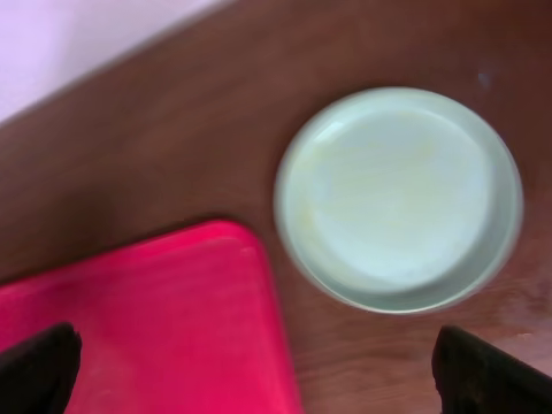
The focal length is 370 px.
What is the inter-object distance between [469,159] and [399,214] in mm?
69

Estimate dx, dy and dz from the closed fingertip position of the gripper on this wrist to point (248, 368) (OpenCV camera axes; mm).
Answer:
(-19, 114, 247)

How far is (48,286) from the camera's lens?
0.421 metres

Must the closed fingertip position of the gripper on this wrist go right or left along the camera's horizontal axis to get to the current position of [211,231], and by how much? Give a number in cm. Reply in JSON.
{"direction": "left", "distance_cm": 5.9}

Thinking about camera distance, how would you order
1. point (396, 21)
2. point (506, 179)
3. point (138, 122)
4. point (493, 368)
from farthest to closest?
point (138, 122), point (396, 21), point (506, 179), point (493, 368)

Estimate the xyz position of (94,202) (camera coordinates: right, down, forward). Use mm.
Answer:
(-211, -5, 422)

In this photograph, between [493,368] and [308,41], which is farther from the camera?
[308,41]

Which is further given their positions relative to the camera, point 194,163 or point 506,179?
point 194,163

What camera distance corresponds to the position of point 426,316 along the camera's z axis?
309mm

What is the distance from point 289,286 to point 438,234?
0.444 ft

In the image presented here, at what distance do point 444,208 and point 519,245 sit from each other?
0.060m

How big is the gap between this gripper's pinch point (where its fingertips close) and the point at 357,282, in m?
0.245

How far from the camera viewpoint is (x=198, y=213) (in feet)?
1.251

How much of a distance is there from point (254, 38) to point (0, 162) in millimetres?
378

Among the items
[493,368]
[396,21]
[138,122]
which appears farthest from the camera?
[138,122]

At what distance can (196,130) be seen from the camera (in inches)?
15.62

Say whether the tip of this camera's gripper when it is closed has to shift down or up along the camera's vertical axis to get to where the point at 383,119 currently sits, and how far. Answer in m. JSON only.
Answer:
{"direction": "up", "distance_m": 0.111}

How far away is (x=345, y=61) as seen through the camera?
0.360 metres

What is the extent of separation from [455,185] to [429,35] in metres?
0.141

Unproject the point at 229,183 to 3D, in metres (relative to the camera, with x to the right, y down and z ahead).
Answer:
(-0.047, -0.024, 0.376)

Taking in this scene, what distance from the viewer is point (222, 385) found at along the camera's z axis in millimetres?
346

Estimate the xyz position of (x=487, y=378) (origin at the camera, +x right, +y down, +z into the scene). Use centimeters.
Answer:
(4.2, 3.4, 7.6)

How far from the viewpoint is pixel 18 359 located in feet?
0.228

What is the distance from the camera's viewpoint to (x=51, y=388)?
0.264 ft

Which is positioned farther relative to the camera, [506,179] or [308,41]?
[308,41]

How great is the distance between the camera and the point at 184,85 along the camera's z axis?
16.13 inches

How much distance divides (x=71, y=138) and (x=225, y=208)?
233 millimetres
